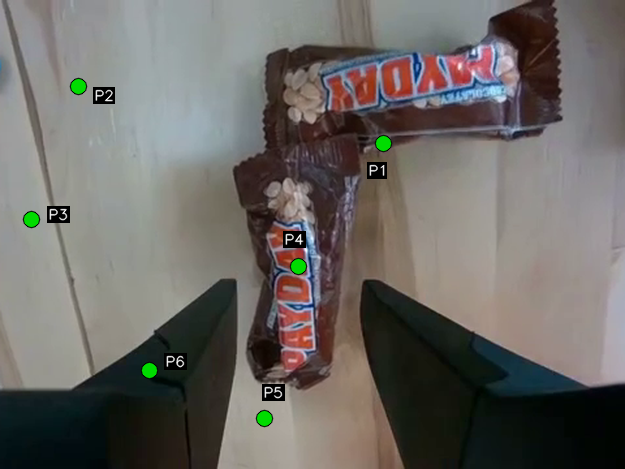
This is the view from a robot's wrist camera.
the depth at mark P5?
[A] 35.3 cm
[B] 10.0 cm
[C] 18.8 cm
C
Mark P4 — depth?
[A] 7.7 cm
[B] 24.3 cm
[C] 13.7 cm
C
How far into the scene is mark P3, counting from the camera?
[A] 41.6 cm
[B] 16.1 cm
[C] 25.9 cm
B
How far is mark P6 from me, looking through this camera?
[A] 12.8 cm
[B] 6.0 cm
B
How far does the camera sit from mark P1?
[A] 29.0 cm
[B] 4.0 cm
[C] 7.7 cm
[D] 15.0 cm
D
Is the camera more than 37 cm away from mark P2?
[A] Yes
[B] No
B
